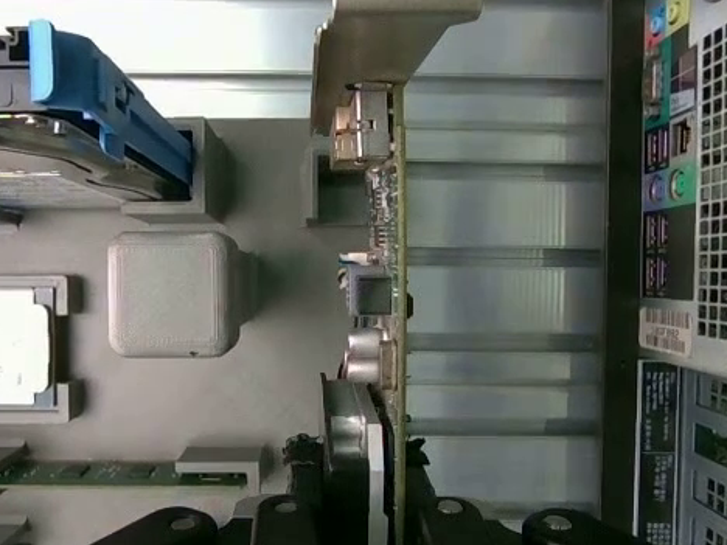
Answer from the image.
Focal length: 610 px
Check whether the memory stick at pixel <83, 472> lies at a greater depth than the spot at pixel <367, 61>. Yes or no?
yes
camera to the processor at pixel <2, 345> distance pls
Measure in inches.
9.9 in
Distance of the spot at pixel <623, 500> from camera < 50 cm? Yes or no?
yes
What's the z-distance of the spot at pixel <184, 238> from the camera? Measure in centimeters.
13.7 cm
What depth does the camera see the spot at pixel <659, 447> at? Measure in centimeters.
27.5 cm
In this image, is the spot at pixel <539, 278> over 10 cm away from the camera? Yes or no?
yes
